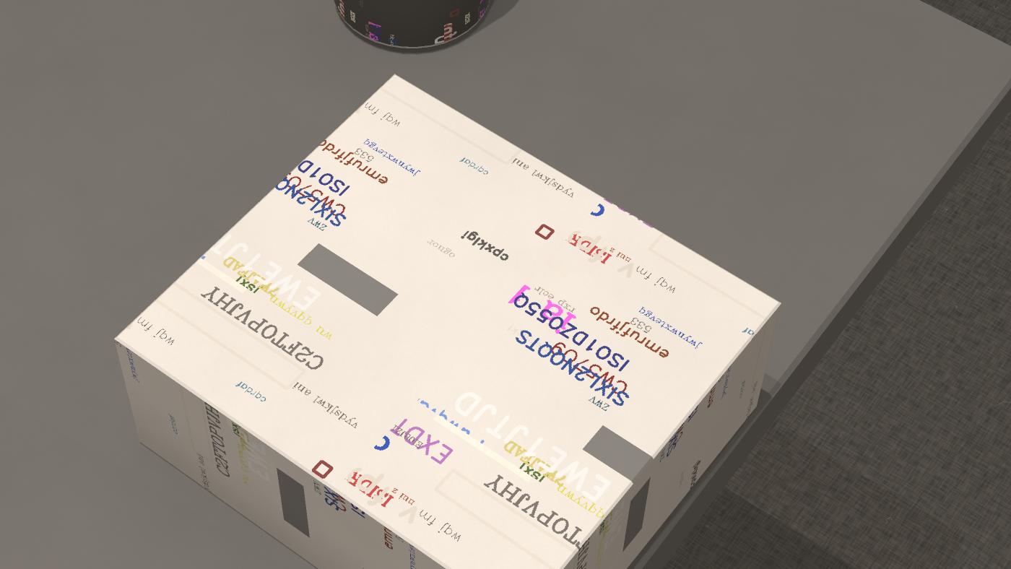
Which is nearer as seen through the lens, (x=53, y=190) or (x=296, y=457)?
(x=296, y=457)

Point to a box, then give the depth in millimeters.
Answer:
(445,357), 634 millimeters

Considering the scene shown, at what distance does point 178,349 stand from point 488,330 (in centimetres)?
10.1

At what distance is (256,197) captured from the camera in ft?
2.48

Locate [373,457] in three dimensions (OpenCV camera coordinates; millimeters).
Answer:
(-41, 54, 612)

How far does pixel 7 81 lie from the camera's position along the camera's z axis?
78.6 cm

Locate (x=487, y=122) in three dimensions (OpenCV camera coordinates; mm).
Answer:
(-7, -65, 780)

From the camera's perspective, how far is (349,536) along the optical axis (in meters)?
0.62

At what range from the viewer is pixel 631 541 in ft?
2.13

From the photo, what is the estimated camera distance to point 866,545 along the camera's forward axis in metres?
1.55

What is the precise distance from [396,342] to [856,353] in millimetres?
1074

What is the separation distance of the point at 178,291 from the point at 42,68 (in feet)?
0.61

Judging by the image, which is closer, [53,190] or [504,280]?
[504,280]

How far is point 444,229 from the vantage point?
0.66 metres

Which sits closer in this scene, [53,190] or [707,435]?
[707,435]

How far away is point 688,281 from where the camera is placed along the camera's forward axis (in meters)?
0.65

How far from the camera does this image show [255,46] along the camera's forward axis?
80.0cm

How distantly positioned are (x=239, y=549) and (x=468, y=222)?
136 mm
